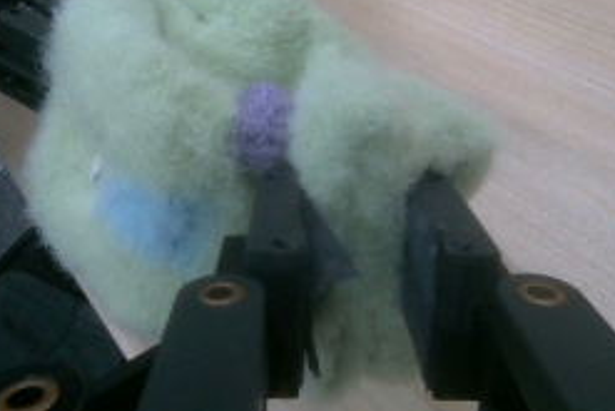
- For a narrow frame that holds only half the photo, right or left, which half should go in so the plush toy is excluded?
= right
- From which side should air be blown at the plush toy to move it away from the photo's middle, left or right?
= right
